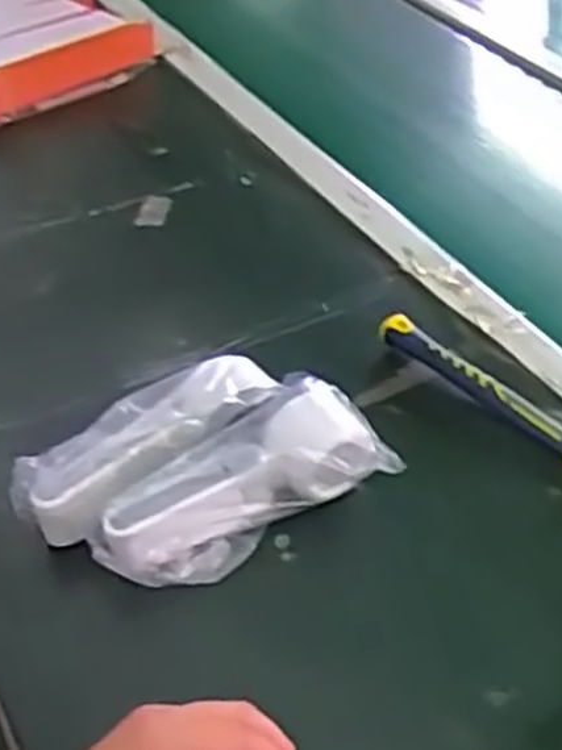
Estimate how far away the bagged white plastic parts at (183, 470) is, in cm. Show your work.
Opposite edges: (53, 547), (335, 387)
True size ≈ 20.1 cm
Size in the image = sqrt((335 - 53)^2 + (547 - 387)^2) = 324 px
Focal length ≈ 1000 px
Depth = focal length * true size / size in the image = 1000 * 20.1 / 324 = 62.0 cm
